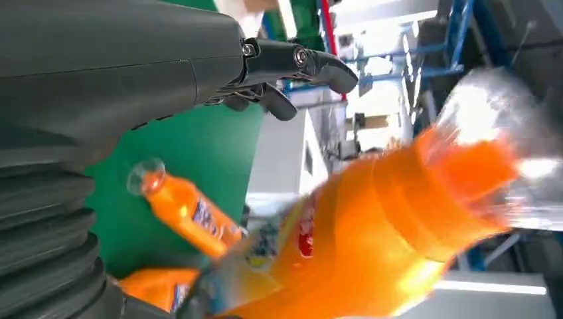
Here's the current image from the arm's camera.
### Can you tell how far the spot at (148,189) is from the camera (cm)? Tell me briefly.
Close to 47.3 cm.

